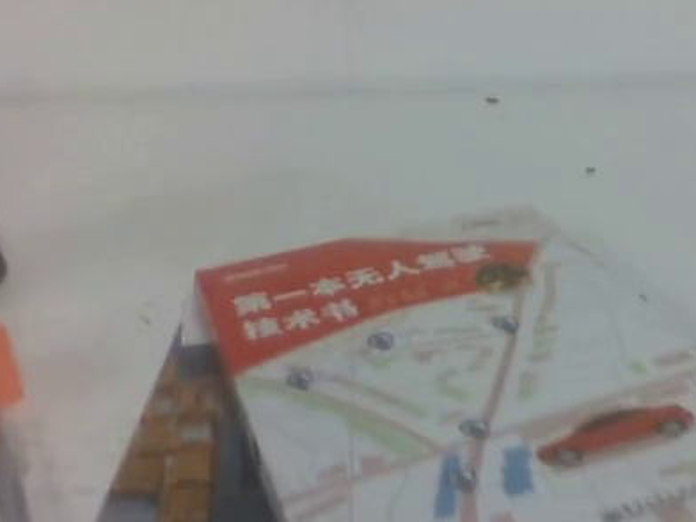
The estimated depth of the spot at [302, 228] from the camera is 58.5 centimetres.
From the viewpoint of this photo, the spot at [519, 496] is 34.2 centimetres away.
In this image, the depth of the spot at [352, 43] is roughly 76.9 centimetres.
